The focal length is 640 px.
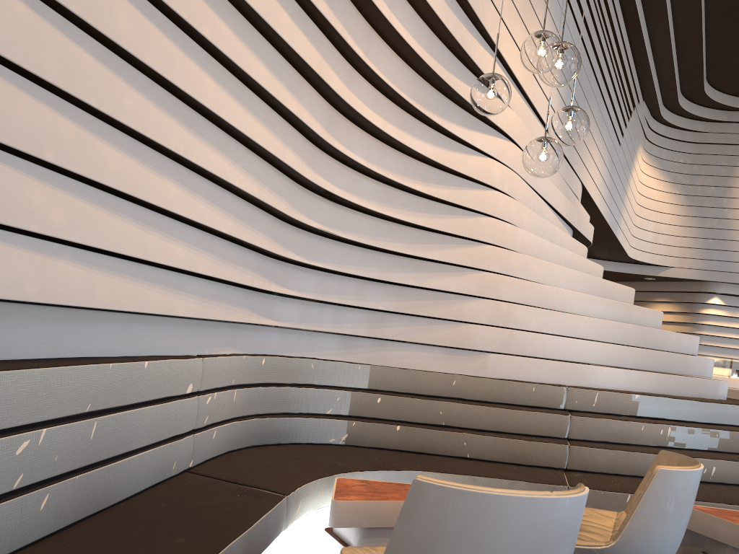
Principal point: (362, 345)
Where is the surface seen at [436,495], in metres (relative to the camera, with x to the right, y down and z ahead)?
(0.19, 0.39, 1.64)

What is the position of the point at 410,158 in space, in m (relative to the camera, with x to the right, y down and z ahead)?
(0.28, -1.09, 3.69)

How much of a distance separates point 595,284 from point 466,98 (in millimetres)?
2210

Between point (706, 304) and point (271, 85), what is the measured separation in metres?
11.0

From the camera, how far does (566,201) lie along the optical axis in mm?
5670

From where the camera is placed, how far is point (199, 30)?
78.5 inches

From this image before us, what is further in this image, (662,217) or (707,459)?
(662,217)

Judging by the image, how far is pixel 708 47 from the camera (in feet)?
30.0

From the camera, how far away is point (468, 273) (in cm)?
422

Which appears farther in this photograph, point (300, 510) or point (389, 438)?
point (389, 438)

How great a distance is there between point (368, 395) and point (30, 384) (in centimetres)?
255

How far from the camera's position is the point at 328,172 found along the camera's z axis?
3.22m

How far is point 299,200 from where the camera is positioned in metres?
3.16

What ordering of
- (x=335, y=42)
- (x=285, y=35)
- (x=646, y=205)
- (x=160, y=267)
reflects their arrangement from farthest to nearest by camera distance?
1. (x=646, y=205)
2. (x=335, y=42)
3. (x=160, y=267)
4. (x=285, y=35)

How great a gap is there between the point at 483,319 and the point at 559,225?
1.87m

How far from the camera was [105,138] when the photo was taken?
1814mm

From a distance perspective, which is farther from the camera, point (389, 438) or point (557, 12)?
point (557, 12)

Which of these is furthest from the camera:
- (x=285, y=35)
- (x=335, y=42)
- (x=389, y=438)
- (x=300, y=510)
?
(x=389, y=438)

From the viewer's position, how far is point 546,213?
5224mm

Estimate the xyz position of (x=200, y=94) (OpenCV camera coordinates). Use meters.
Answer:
(-0.54, -0.83, 2.11)

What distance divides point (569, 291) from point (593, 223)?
405 cm

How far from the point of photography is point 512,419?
4.23 meters

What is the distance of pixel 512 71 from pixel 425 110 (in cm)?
96
